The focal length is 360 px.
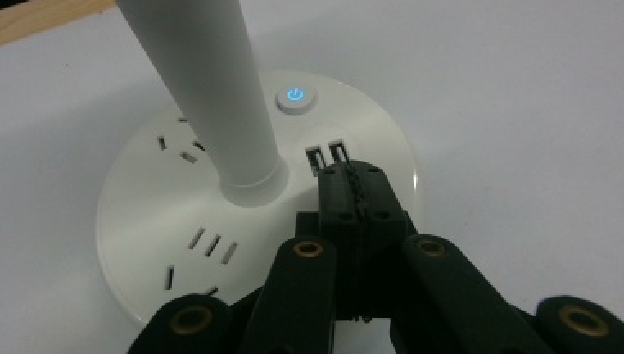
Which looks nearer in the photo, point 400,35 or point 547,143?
point 547,143

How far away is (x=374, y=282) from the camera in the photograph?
0.080 metres

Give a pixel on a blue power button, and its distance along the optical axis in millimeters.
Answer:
(293, 95), 144 millimeters

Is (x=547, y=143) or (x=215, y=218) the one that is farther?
(x=547, y=143)

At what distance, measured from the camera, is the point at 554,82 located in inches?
7.09

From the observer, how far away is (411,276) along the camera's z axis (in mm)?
67

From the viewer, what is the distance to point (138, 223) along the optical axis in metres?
0.121

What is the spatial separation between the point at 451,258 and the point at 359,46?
0.545 feet

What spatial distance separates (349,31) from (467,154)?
0.107 meters

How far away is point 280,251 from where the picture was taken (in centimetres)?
7.1

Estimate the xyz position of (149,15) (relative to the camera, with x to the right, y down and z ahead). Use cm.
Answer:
(-2.9, -2.9, 6.5)

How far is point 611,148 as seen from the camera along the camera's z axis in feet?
0.513

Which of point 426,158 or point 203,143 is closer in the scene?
point 203,143

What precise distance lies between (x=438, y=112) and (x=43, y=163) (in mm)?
200

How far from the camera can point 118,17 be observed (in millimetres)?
248

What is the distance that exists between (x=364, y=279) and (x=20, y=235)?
16.2 centimetres

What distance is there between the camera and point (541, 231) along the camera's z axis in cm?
13.8

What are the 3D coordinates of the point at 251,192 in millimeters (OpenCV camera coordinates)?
(-20, 5, 116)
